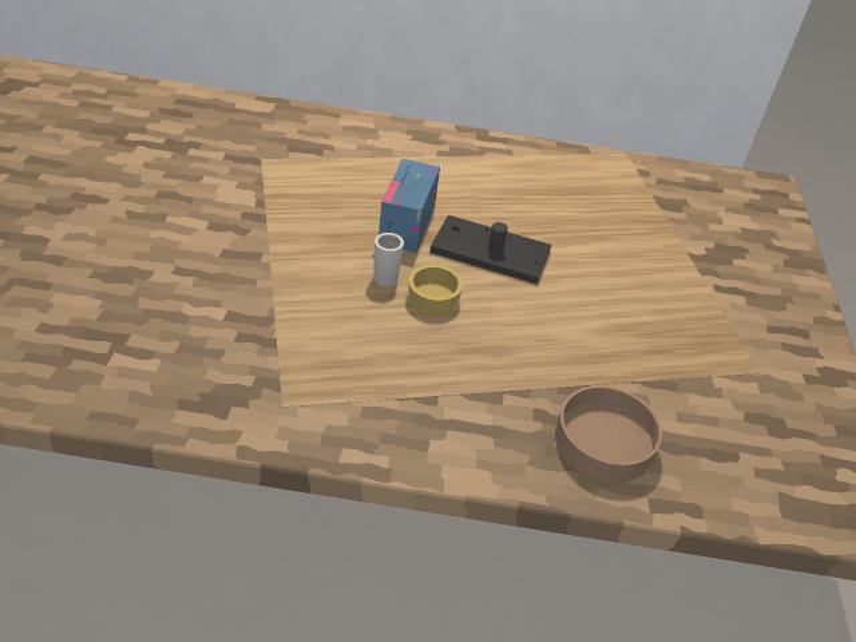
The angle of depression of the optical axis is 43°.
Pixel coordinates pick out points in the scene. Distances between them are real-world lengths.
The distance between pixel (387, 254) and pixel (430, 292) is 6.4 cm.
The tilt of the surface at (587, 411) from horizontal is 0°.
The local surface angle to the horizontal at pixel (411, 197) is 0°.
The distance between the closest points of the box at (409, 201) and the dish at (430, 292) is 4.7 cm.
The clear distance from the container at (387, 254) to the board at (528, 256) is 5.7 cm.
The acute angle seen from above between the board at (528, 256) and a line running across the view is 19°.
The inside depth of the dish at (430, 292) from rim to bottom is 1.8 cm.
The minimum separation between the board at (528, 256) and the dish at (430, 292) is 4.4 cm.
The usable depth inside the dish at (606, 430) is 2.0 cm.
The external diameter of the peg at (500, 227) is 1.8 cm.
